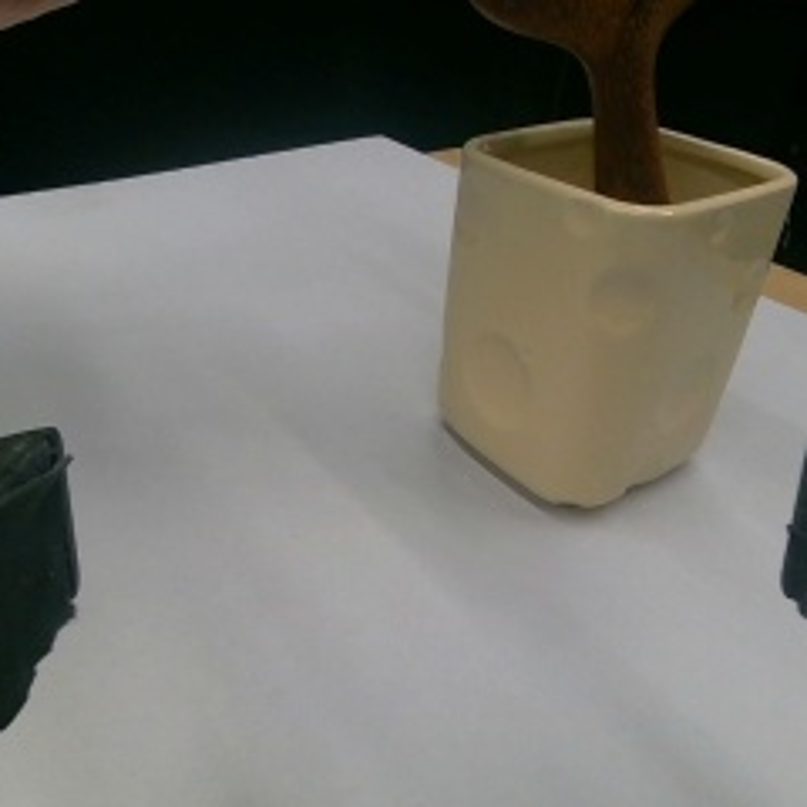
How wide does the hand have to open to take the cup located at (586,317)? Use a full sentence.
A grasp on the cup located at (586,317) requires a jaw opening of about 9.9 centimeters.
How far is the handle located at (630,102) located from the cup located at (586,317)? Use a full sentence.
distance from the handle located at (630,102) to the cup located at (586,317) is roughly 7.0 centimeters
